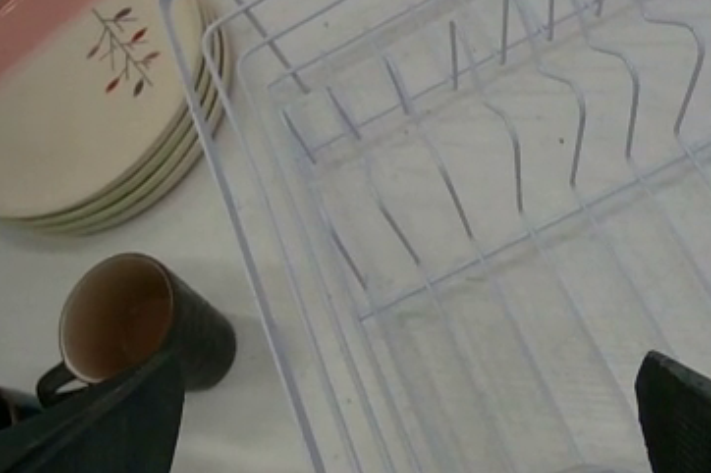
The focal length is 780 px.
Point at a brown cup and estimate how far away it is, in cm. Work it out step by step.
Pixel: (130, 309)
Opposite edges: (59, 332), (223, 315)
Apparent size = √((223 - 59)² + (332 - 315)²) = 165 px
Physical size ≈ 8.4 cm
Depth = focal length · physical size / apparent size = 780 · 8.4 / 165 = 39.7 cm
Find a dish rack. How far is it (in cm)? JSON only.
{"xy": [576, 118], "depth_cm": 43.2}
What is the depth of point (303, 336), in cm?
43.7
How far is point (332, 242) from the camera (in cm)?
45.1
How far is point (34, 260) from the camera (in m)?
0.515
